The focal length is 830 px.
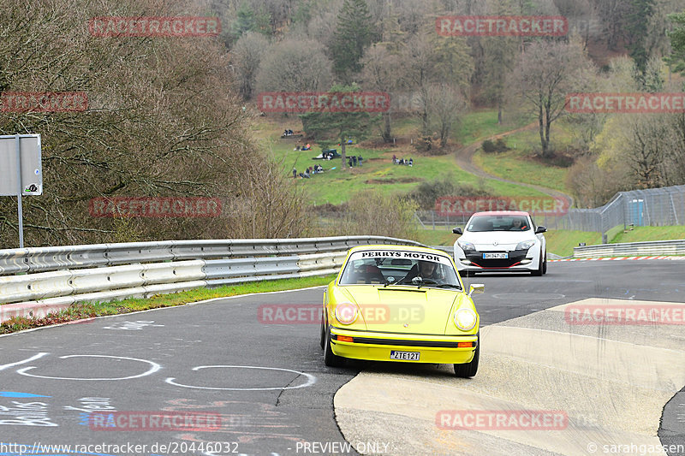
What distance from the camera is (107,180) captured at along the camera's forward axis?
910 inches

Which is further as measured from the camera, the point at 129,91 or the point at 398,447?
the point at 129,91

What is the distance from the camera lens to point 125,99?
23.8 meters

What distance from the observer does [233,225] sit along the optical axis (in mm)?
27016

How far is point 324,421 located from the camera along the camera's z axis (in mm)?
6203

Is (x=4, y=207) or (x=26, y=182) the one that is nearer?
(x=26, y=182)

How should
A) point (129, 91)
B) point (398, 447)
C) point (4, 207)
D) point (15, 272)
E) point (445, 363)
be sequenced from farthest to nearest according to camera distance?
1. point (129, 91)
2. point (4, 207)
3. point (15, 272)
4. point (445, 363)
5. point (398, 447)

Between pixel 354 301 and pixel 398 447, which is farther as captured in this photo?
pixel 354 301

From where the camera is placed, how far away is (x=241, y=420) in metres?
6.08

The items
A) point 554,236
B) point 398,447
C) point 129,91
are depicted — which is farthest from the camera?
point 554,236

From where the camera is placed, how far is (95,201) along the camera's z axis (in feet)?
73.5

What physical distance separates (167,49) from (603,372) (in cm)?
2525

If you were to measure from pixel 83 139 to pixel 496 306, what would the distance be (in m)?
11.2

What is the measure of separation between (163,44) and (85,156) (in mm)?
11314

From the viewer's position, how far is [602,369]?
945 cm

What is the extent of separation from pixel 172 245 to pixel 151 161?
825 cm

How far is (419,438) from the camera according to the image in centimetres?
589

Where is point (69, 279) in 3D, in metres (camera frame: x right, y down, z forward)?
(-4.25, 0.80, 12.91)

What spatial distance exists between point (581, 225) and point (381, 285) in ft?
192

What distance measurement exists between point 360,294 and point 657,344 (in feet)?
15.8

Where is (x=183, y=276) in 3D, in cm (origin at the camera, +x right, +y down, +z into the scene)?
(-317, 97, 1650)

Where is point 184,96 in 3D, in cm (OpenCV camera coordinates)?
(-592, -494, 3102)

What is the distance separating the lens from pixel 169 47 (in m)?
31.3
